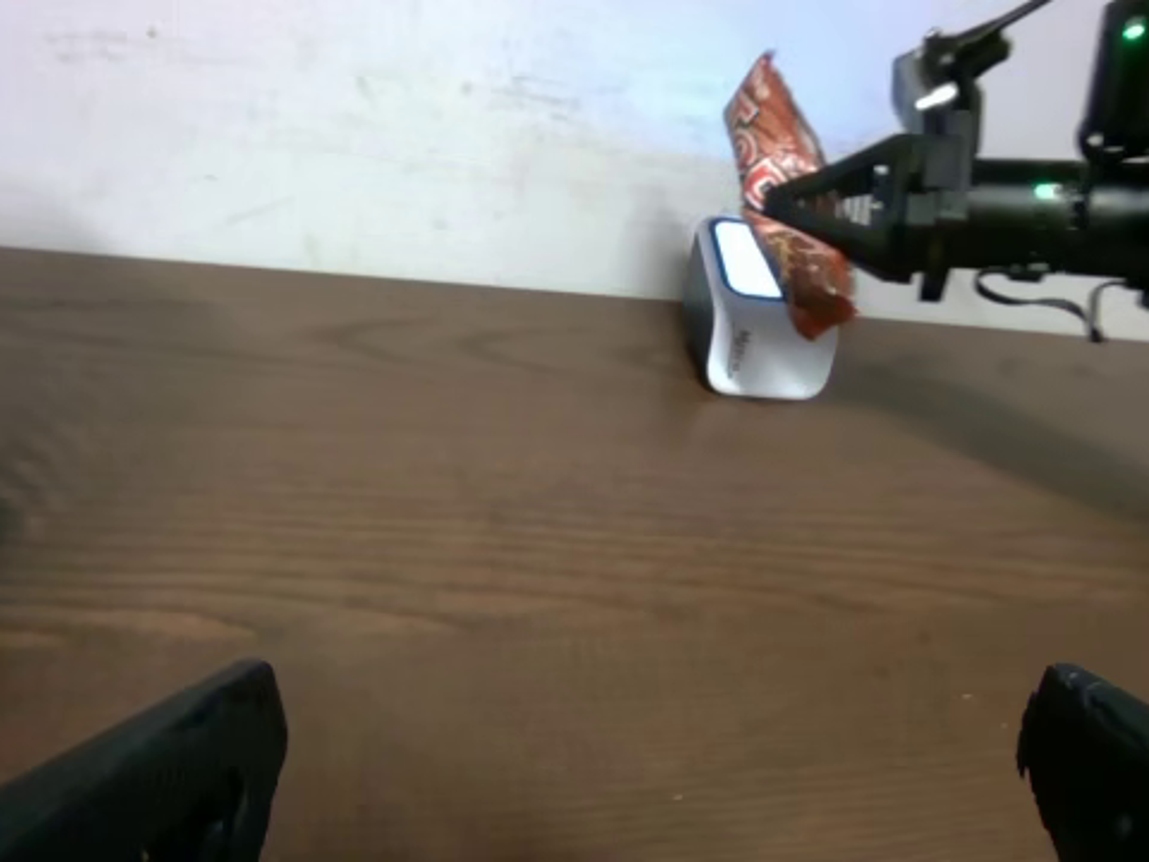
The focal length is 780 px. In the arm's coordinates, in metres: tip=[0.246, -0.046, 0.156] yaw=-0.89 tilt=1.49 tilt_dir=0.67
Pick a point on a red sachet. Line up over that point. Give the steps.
Red sachet: at (779, 154)
Spot straight below the gripper: below the picture
Gap right in the picture ≈ 0.070 m
Gap up in the picture ≈ 0.385 m
Picture right, in the arm's axes = (cos(yaw), sin(yaw)) = (cos(-0.89), sin(-0.89)) = (0.629, -0.777)
Picture up, in the arm's axes = (-sin(yaw), cos(yaw)) = (0.777, 0.629)
Move = gap right × picture right + gap up × picture up = 0.070 × (0.629, -0.777) + 0.385 × (0.777, 0.629) = (0.343, 0.188) m
New position = tip + move = (0.246, -0.046) + (0.343, 0.188) = (0.589, 0.142) m
Length of the move = √(0.343² + 0.188²) = 0.391 m
Lined up before the move (within 0.02 m)? 0.391 ≥ 0.02, so no
